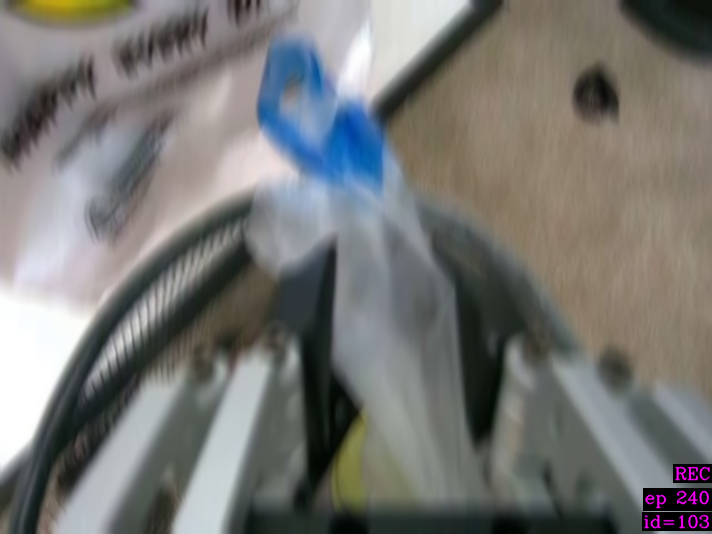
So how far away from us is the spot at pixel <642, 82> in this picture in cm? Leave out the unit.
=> 53
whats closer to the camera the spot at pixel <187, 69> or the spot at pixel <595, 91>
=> spot at pixel <187, 69>
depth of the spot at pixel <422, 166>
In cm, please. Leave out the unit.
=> 54
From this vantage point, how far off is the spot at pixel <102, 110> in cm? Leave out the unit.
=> 26
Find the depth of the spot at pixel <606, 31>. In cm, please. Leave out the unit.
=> 56
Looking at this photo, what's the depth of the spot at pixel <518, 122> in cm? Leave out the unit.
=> 54
